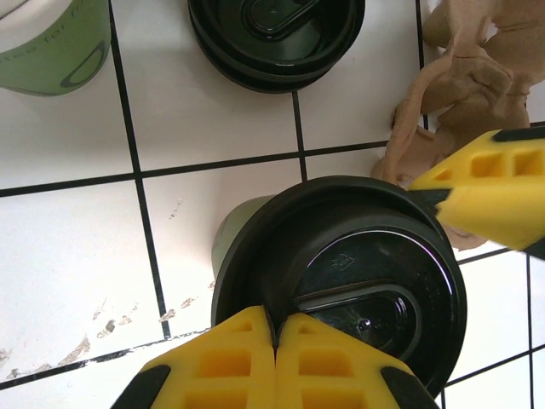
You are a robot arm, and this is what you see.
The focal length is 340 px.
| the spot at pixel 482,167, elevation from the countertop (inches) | 4 |
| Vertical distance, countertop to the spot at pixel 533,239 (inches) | 4 |
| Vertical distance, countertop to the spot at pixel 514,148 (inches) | 5 |
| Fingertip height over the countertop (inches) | 5 |
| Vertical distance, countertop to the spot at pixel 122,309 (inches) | 0 |
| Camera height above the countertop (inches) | 8 |
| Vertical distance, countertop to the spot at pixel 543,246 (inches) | 4 |
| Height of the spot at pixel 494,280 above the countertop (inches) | 0 |
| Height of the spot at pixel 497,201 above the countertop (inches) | 4 |
